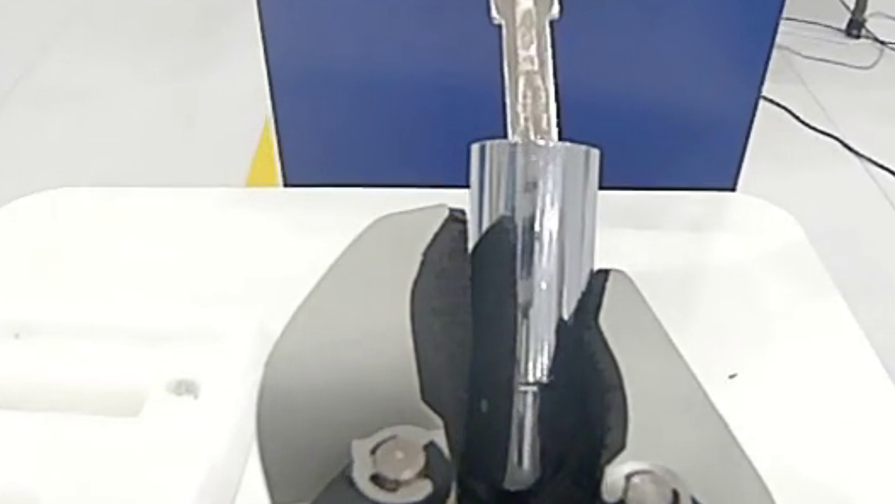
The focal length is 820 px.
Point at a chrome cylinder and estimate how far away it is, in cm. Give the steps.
Position in the image: (538, 186)
Edge pixels: (523, 488), (535, 142)
Span in the image = √((535 - 523)² + (488 - 142)²) = 346 px
Real span ≈ 4.7 cm
Depth = focal length · real span / span in the image = 820 · 4.7 / 346 = 11.1 cm
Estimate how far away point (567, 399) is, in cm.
10.9
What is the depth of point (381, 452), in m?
0.087
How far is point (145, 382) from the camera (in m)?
0.419
